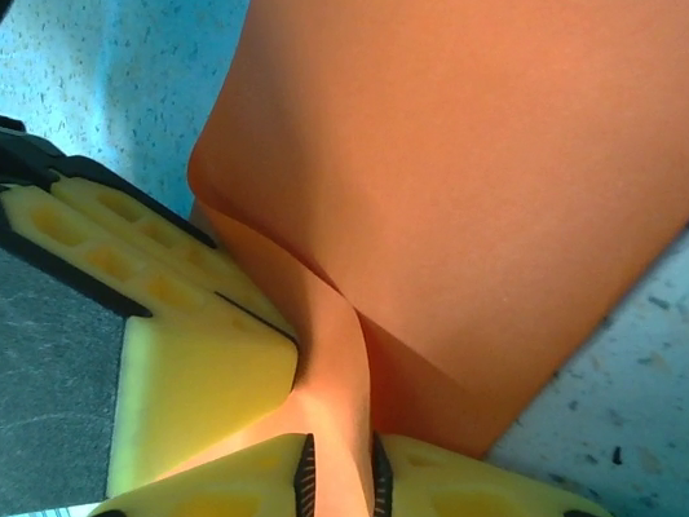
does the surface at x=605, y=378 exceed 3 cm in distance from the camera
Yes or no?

Yes.

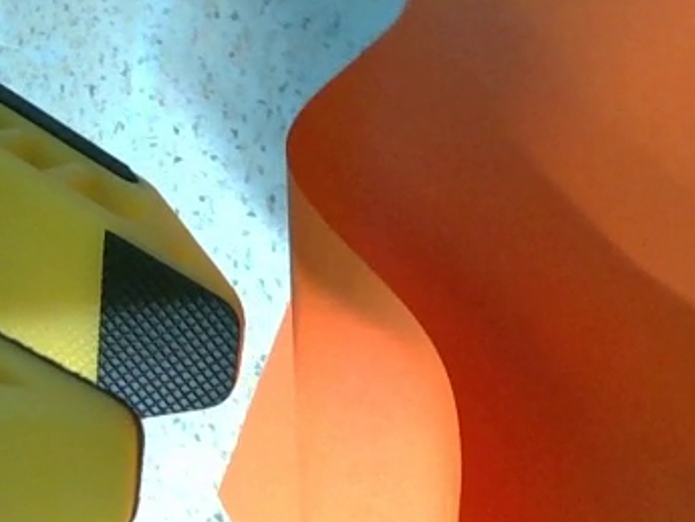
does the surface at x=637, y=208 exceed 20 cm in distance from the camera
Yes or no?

No.

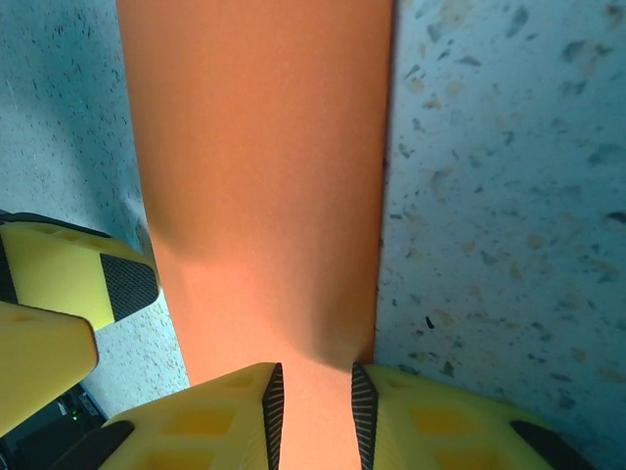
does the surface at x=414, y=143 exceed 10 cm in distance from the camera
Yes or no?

No.

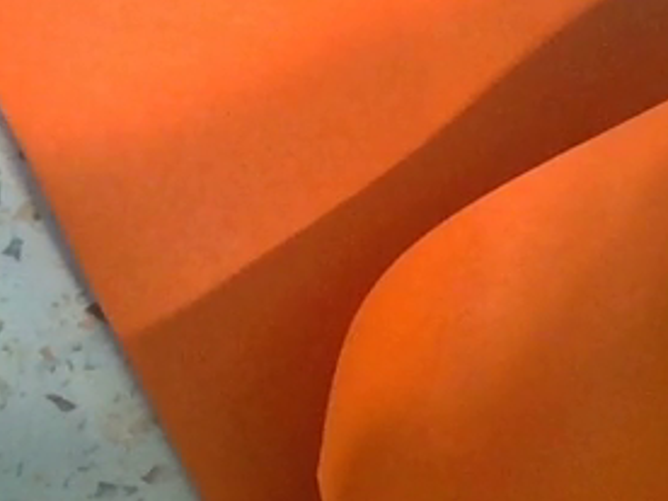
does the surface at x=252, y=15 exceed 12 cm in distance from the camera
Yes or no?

No.

